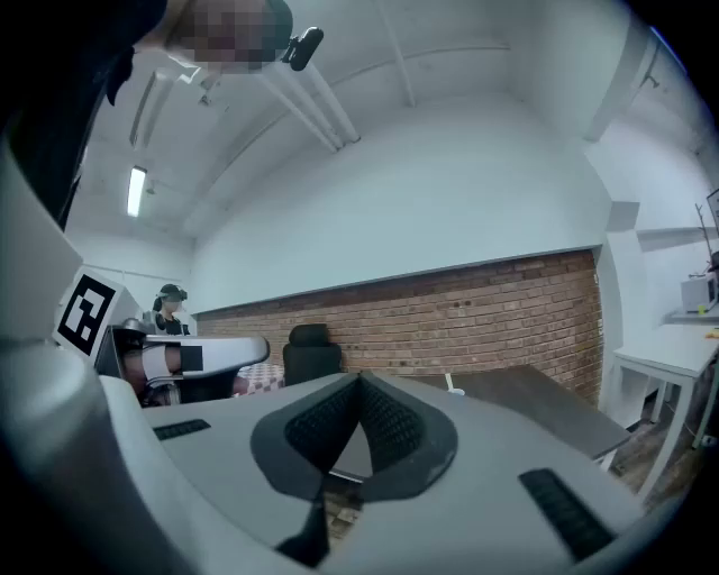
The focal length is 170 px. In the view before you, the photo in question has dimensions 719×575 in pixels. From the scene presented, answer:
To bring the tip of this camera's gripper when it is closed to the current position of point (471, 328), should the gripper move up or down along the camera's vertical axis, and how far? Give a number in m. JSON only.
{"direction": "down", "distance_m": 0.181}

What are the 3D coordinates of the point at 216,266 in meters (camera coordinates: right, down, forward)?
(-2.090, -0.319, 2.014)

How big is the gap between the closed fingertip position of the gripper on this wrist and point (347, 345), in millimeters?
1144

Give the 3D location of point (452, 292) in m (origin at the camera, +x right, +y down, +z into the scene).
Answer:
(0.553, 0.023, 0.951)

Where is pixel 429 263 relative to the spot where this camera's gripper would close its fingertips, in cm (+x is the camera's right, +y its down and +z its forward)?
(39.4, -19.5, 79.8)

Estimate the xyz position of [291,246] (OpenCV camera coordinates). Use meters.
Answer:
(-0.585, -0.359, 1.358)

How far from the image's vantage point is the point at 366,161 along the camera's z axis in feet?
3.795

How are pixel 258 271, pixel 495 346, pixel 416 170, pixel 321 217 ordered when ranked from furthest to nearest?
pixel 258 271
pixel 321 217
pixel 416 170
pixel 495 346

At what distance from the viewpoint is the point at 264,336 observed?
1.578 metres

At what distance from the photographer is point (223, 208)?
2.183 metres

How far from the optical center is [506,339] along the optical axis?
0.787 m

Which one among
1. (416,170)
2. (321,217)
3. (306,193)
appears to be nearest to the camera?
(416,170)

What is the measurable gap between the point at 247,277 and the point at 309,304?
32.94 inches

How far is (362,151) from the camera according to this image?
1.190 metres

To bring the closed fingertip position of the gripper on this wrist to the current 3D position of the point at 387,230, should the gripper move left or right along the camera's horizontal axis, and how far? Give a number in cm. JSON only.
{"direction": "right", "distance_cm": 17.4}

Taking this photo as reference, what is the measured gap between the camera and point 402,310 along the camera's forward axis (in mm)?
1063

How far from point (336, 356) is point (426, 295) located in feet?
2.348

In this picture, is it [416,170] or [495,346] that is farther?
[416,170]

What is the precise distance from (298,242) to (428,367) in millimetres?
1335

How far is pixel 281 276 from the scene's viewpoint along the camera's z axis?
136.5 cm

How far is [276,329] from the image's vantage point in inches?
59.24

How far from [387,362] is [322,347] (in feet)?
1.499

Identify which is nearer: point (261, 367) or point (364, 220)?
point (364, 220)

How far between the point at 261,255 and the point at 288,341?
0.884m

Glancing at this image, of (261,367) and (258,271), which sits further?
(258,271)

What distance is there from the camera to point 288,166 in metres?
1.570

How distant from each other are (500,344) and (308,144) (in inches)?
97.59
